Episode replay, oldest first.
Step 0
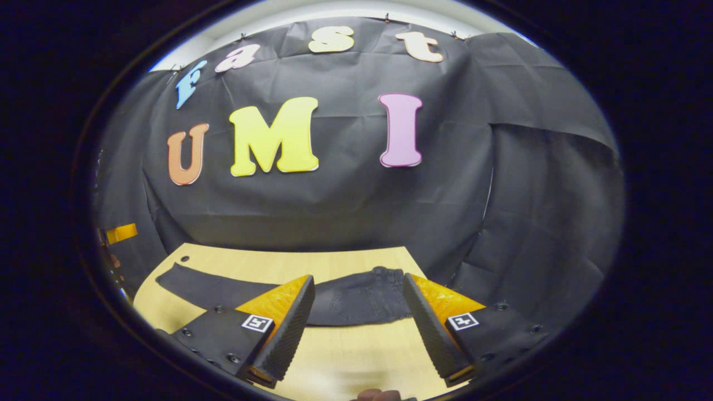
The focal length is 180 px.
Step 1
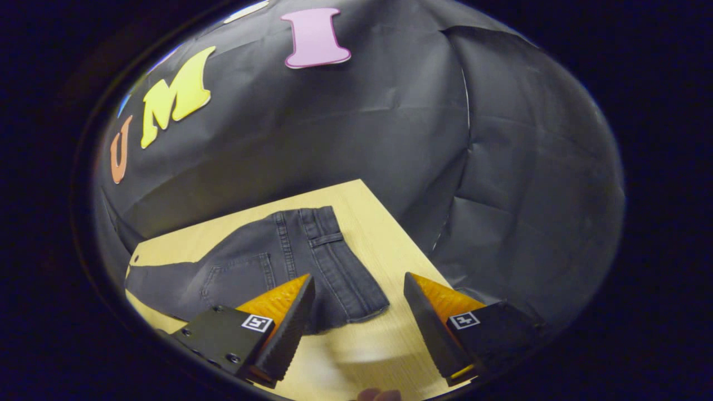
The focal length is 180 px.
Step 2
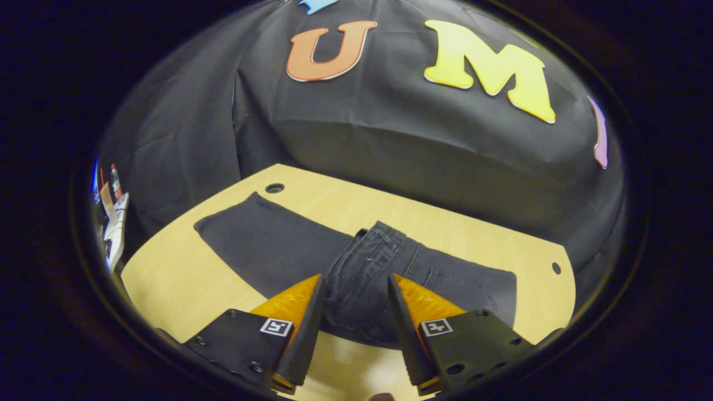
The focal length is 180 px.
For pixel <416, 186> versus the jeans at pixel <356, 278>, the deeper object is pixel <416, 186>.
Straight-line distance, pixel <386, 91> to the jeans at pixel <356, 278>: 45.4 cm.
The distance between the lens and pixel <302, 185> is 48.5 cm.
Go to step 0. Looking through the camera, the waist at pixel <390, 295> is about 43.8 cm away.
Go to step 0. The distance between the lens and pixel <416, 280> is 12.4 cm.
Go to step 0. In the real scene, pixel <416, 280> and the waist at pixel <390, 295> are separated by 38.7 cm, point to point.
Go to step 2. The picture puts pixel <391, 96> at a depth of 35.7 cm.
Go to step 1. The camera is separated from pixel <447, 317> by 7.1 cm.
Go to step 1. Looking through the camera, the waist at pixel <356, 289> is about 17.9 cm away.
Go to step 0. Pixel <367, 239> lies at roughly 73.9 cm from the camera.
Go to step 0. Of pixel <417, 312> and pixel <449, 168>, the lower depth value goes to pixel <417, 312>.
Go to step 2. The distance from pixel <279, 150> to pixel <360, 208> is 41.0 cm.
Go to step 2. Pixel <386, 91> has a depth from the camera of 35.3 cm.
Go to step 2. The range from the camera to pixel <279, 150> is 58.2 cm.
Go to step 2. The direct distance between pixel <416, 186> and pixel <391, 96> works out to 28.1 cm.
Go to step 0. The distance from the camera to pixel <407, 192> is 68.0 cm.
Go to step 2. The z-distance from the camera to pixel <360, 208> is 42.1 cm.
